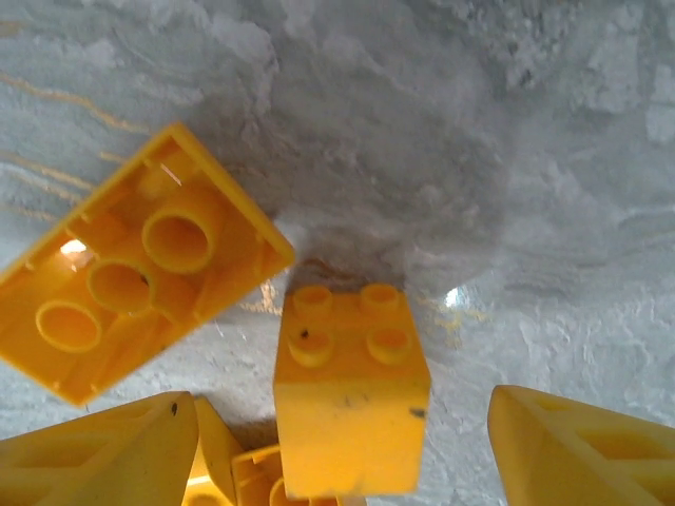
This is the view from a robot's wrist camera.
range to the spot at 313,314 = 0.09 m
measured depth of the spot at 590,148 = 0.09 m
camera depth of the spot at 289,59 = 0.08 m
